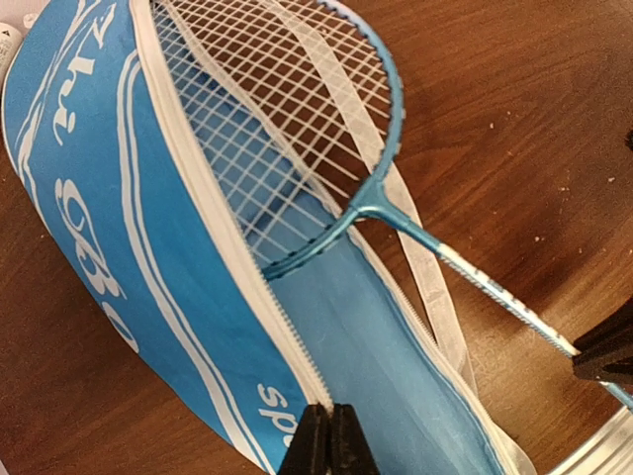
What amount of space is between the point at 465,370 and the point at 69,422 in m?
0.349

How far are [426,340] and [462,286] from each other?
0.044m

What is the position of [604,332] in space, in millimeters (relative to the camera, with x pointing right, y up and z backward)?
(143, -43, -124)

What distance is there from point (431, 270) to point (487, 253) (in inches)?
1.68

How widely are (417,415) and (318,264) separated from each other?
122mm

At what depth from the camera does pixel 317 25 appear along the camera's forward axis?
0.222 m

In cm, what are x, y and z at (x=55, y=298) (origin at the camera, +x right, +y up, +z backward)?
(-24.3, -4.6, -23.1)

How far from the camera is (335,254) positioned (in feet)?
0.694

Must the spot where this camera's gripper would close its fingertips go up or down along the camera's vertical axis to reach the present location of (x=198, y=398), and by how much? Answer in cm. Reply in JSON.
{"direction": "down", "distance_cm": 5.1}

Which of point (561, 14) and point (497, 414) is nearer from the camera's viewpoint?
point (497, 414)

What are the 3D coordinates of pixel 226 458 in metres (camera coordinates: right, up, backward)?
(-0.074, -0.160, -0.211)

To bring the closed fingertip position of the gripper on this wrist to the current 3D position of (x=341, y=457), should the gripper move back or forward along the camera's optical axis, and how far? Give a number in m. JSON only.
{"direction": "back", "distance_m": 0.028}

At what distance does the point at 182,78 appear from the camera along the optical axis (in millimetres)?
216

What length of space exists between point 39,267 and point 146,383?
0.520 ft

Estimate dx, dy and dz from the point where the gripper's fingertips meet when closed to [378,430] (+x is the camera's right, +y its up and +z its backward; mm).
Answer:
(34, -69, -103)

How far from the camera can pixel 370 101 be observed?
224mm

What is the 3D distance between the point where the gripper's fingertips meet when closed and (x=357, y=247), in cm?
13.4

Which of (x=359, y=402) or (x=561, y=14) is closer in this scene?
(x=359, y=402)

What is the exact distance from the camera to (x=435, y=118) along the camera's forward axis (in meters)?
0.221

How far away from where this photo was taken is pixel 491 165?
0.216 metres

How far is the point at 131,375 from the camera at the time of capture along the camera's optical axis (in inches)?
8.68

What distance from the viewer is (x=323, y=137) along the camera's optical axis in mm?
223

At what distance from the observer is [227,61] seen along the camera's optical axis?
0.224 metres

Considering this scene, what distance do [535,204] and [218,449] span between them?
0.301m
